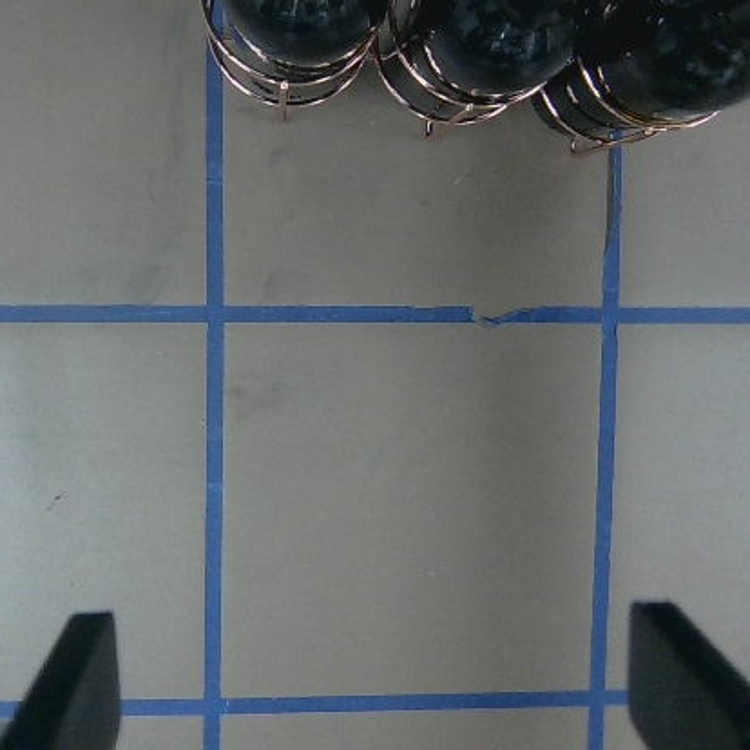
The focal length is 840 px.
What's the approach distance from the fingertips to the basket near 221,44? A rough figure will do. approx. 28 centimeters
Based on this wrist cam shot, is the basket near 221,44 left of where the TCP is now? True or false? true
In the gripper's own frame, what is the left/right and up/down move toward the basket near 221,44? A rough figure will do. left by 5 centimeters, up by 17 centimeters
